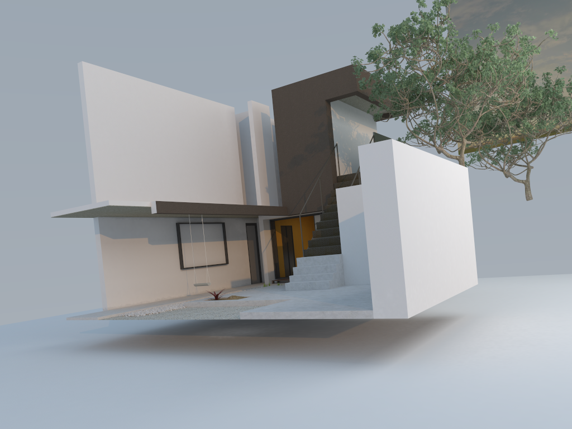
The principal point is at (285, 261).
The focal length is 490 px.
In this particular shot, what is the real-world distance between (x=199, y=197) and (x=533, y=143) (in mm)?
11649

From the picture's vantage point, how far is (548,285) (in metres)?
13.9

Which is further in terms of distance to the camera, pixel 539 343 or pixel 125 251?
pixel 125 251

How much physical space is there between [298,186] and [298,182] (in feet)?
0.38

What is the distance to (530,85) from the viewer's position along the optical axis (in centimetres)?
1611

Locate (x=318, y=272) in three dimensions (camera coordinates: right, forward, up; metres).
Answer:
(0.74, 11.38, -0.27)

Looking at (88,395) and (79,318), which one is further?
(79,318)

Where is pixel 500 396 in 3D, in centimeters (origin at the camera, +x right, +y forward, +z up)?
(218, 501, -137)

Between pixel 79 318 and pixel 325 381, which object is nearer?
pixel 325 381

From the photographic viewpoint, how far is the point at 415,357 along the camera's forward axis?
6966mm

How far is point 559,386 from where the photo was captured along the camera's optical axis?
202 inches

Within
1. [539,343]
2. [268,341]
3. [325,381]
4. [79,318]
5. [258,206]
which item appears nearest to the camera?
[325,381]

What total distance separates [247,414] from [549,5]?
22.7 meters

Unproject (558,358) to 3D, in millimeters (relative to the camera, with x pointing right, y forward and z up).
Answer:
(3439, 6228, -1228)

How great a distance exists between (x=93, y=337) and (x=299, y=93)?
28.5ft

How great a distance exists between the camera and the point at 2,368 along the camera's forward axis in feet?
30.0

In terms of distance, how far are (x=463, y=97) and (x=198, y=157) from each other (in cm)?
748

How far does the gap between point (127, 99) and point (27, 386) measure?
7.78m

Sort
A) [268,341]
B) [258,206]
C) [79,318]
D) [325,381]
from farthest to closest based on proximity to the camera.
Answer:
[258,206] → [79,318] → [268,341] → [325,381]

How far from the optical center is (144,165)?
12.7 metres

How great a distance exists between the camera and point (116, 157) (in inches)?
473

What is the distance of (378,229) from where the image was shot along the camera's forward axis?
6614 millimetres

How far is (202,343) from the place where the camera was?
9.80 m
